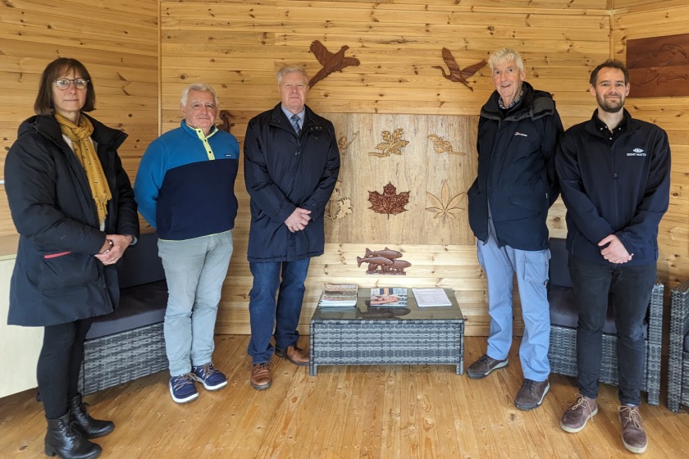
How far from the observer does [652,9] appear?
316 centimetres

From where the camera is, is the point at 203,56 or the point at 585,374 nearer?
the point at 585,374

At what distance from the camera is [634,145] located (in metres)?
2.15

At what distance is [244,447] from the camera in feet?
7.16

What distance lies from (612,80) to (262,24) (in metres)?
2.33

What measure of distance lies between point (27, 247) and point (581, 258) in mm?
2467

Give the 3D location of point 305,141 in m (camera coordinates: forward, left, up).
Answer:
(2.81, 0.23, 0.52)

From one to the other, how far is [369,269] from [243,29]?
77.3 inches

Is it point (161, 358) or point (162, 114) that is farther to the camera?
point (162, 114)

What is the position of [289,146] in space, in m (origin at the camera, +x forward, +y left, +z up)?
(2.78, 0.32, 0.49)

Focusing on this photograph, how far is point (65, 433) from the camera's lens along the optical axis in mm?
2084

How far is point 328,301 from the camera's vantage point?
3115 millimetres

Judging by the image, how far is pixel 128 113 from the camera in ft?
11.0

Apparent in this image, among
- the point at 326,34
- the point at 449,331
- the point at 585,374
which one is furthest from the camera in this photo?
the point at 326,34

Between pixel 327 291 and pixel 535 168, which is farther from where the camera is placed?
pixel 327 291

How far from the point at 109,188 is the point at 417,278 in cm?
218

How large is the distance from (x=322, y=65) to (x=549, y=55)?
1.62m

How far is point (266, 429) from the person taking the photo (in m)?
2.34

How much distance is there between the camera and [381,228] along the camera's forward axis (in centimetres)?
352

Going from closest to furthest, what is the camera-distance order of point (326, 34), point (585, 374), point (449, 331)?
point (585, 374) → point (449, 331) → point (326, 34)

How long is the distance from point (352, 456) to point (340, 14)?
2857mm

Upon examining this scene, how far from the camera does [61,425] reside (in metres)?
2.09

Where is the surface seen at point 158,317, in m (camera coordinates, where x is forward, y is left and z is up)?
(2.74, 1.07, -0.51)
